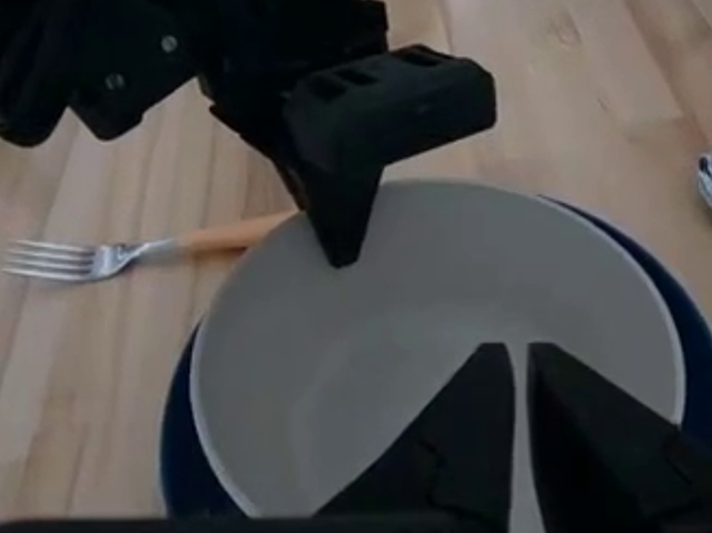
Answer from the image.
Is the tool tip left of the blue plate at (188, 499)? Answer yes or no.
Answer:
No
Are my finger tips less than 20 cm off from the fork? Answer yes or no.
Answer:
No
in gripper-cam coordinates, is the blue plate an up move or a down move?
Answer:
down
